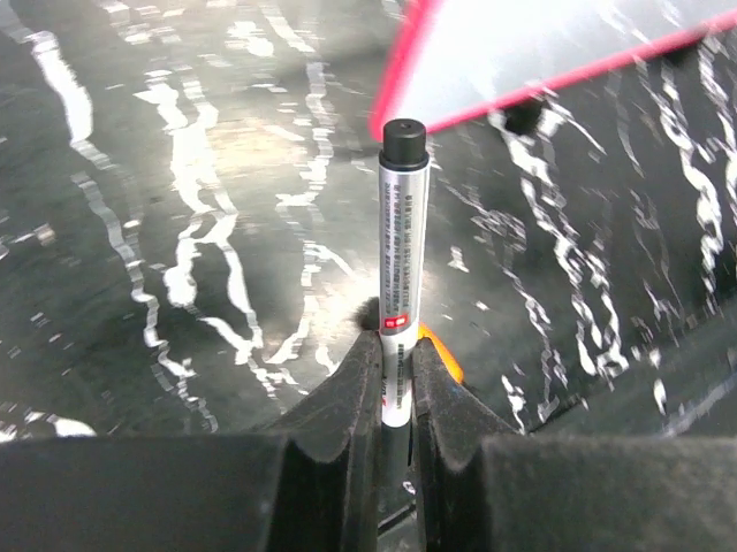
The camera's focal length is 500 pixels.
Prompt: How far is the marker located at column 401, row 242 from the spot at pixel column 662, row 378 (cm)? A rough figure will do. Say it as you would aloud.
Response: thirty-six centimetres

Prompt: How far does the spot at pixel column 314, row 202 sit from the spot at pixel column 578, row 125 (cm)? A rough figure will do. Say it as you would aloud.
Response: nineteen centimetres

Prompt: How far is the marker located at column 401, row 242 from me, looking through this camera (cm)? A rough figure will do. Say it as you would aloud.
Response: eleven centimetres

